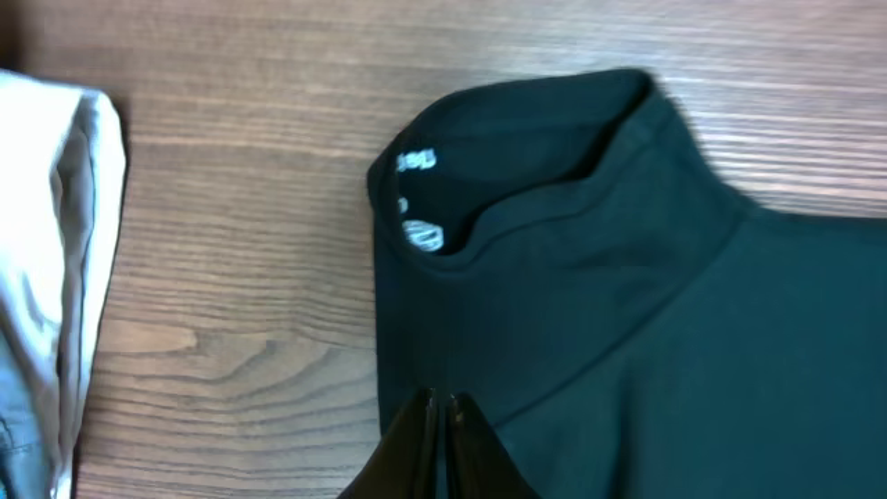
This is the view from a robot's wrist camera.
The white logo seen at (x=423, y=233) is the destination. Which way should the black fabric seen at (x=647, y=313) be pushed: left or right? left
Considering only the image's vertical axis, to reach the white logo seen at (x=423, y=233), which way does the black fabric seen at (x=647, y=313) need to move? up
